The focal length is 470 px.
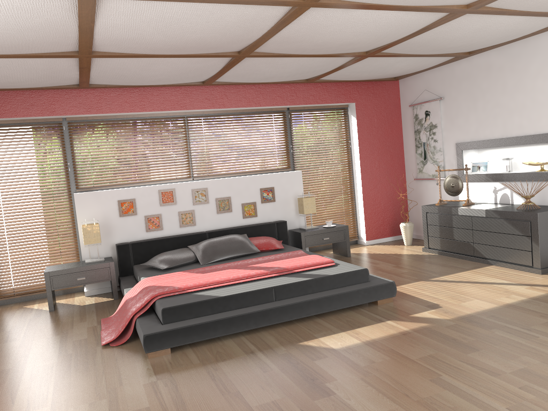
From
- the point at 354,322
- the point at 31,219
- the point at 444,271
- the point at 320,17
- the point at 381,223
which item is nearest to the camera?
the point at 320,17

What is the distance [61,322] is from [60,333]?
334 millimetres

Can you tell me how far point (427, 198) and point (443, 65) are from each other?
74.5 inches

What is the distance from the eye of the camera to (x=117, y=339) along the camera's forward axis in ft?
12.7

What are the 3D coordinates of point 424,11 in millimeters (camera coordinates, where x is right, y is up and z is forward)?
(1147, 1482, 3626)

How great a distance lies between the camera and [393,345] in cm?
325

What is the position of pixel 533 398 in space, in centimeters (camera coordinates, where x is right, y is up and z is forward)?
(132, -98, 241)

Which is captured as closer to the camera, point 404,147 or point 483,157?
point 483,157

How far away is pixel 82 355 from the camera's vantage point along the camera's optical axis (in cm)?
362

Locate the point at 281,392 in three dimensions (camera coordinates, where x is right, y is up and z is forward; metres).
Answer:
(0.04, -1.08, 2.73)

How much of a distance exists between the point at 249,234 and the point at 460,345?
3.34 metres

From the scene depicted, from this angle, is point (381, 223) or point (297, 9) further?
point (381, 223)

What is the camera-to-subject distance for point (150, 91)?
5802 millimetres

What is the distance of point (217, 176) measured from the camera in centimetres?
633

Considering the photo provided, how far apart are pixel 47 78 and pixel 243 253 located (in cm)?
266

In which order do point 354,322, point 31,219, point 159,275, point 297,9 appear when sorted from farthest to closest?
point 31,219 → point 159,275 → point 354,322 → point 297,9

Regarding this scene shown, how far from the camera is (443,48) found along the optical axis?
488 cm

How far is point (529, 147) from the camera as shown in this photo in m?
5.52

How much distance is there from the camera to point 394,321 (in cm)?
372

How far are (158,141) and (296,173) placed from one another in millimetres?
1864

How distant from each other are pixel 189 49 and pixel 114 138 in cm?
228

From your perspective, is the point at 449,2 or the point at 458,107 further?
the point at 458,107

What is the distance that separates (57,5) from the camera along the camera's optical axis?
2.84 m
